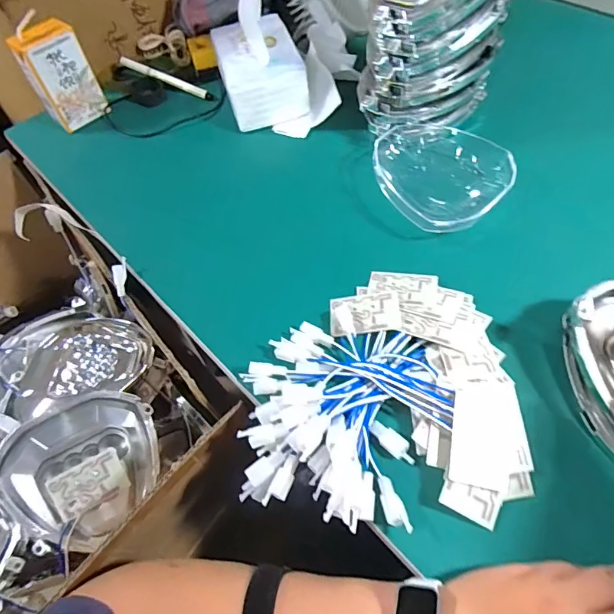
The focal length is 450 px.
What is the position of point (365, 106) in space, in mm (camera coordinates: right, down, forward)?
(65, -223, 486)

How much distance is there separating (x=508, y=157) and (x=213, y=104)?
376 millimetres

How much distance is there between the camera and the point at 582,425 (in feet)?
1.09

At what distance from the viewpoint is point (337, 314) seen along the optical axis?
38.8 cm

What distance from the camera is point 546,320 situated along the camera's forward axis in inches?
14.64

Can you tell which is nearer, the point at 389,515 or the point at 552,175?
the point at 389,515

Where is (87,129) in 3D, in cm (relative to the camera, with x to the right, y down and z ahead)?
(-28.6, -23.3, 57.7)

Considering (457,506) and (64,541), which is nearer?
(457,506)

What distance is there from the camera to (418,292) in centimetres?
39.7

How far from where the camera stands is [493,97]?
1.958ft

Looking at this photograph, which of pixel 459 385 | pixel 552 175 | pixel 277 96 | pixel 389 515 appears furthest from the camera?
pixel 552 175

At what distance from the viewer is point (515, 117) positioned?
1.961 feet

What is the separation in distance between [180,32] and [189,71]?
0.05m

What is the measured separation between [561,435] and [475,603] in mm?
142

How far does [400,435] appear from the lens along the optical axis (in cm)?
33.3

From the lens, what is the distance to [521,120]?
59.6cm

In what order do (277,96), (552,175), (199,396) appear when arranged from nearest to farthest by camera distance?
(199,396) < (277,96) < (552,175)

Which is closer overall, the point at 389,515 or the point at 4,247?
the point at 389,515

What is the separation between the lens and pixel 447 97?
483 millimetres

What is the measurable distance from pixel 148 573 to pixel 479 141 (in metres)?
0.50

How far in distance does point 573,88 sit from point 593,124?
0.05 metres

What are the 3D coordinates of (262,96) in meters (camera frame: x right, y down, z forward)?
(-0.053, -0.250, 0.521)

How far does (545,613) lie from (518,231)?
0.50 m
